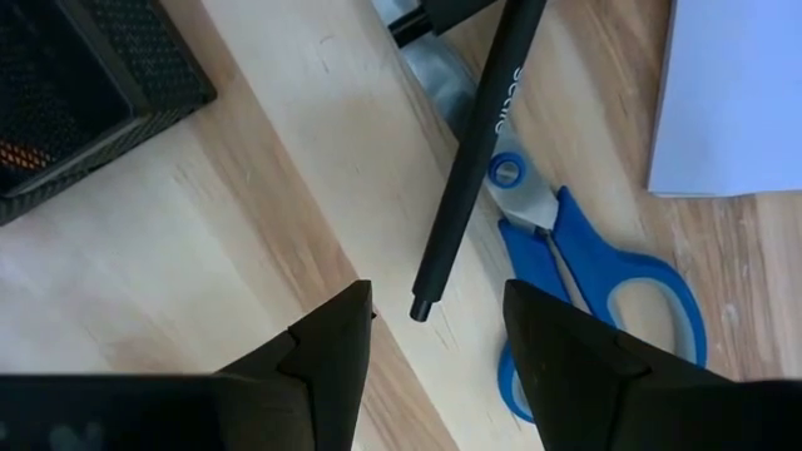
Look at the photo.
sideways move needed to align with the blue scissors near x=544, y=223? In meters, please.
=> right: 0.035 meters
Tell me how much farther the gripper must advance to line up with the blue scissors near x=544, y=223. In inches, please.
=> 1.1 inches
